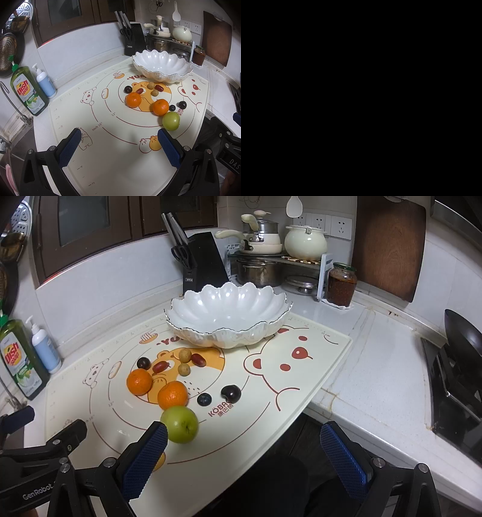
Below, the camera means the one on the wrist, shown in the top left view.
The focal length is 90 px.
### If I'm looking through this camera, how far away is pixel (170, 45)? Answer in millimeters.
555

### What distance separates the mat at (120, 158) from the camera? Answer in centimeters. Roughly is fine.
18

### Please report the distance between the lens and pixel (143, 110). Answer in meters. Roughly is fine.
0.27

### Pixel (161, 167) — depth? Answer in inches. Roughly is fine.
6

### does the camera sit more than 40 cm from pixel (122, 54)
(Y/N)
Y.

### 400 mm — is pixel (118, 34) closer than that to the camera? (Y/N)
N.

